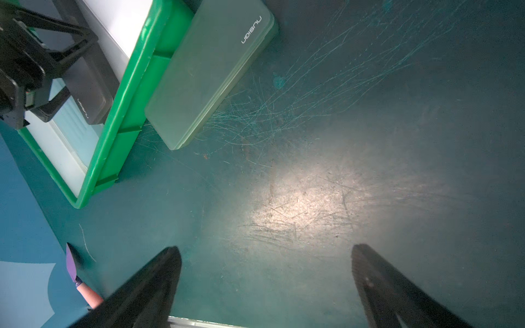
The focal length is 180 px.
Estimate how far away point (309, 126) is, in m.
0.200
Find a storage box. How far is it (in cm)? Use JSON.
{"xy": [136, 93], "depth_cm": 22.5}
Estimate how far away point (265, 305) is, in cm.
28.9
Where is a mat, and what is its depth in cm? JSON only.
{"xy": [369, 142], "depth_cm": 18.3}
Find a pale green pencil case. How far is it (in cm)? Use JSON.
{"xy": [209, 74], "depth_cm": 20.2}
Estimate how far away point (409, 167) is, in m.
0.175
